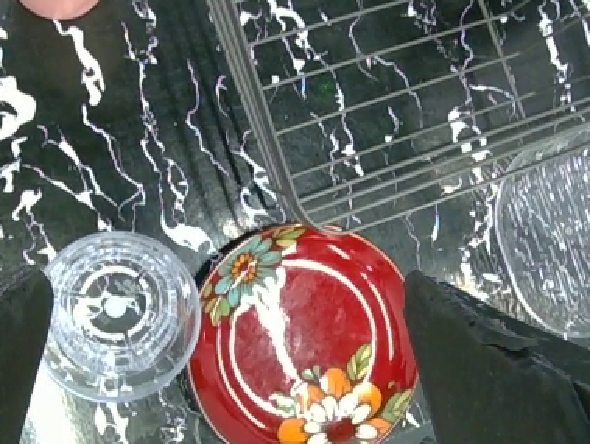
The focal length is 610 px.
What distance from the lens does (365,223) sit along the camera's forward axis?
1.409 feet

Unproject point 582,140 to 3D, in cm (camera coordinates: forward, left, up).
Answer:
(48.4, -22.0, 6.3)

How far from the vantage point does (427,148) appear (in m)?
0.446

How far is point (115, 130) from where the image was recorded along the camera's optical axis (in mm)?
382

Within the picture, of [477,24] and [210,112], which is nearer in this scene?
[210,112]

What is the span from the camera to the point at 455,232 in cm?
44.9

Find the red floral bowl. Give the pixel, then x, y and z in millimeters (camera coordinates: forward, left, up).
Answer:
[305, 343], at (406, -6, -80)

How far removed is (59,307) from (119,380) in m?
0.058

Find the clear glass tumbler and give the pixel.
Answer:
(114, 317)

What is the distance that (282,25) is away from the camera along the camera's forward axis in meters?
0.419

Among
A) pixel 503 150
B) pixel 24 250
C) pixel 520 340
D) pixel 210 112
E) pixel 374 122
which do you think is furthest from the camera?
pixel 503 150

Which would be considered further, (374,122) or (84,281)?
(374,122)

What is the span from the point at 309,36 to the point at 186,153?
0.398 feet

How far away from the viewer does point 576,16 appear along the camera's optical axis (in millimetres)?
490

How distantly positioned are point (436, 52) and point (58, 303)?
1.036ft

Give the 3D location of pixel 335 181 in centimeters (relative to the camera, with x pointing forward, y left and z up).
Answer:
(42.4, -2.7, 2.8)

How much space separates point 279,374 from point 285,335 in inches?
1.00

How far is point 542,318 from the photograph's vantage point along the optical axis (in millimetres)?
466

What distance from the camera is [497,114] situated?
0.465 meters
